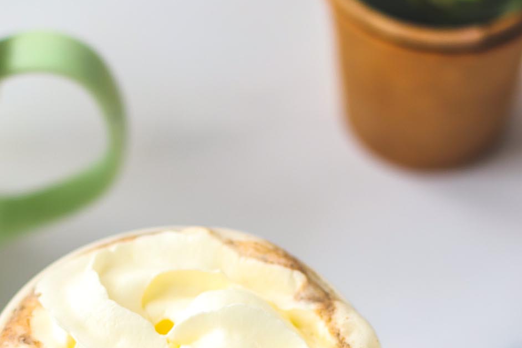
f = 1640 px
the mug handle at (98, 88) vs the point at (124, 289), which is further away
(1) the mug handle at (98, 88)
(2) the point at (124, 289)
(1) the mug handle at (98, 88)
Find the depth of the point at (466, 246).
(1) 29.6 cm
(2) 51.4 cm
(2) 51.4 cm
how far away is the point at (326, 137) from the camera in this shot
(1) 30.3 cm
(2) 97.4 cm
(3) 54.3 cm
(3) 54.3 cm
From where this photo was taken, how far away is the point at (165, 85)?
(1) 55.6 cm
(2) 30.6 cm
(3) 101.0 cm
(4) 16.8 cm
(1) 55.6 cm
